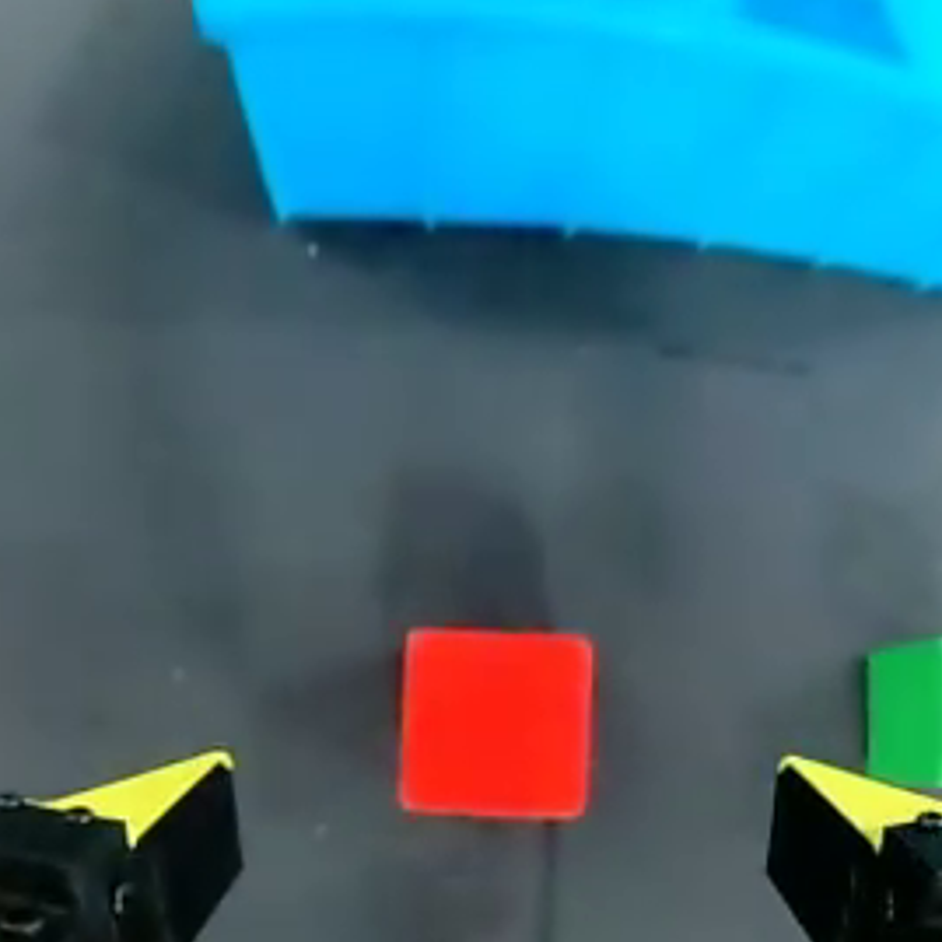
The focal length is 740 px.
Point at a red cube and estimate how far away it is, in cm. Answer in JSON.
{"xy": [492, 698], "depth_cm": 11.4}
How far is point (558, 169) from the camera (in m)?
0.153
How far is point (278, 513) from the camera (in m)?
0.148
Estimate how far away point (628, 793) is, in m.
0.138
